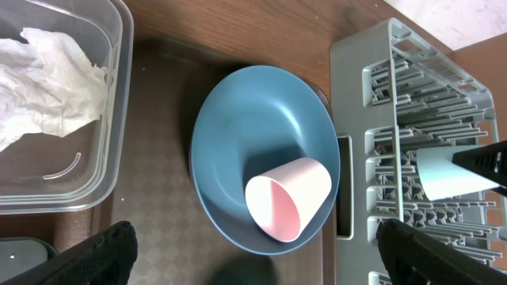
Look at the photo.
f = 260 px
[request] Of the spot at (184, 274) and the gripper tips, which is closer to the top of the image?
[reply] the gripper tips
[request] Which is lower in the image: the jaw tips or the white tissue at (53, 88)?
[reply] the jaw tips
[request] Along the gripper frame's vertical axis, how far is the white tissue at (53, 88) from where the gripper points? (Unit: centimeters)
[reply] up: 3.2
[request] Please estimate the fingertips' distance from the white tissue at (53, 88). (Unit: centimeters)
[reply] 16.0
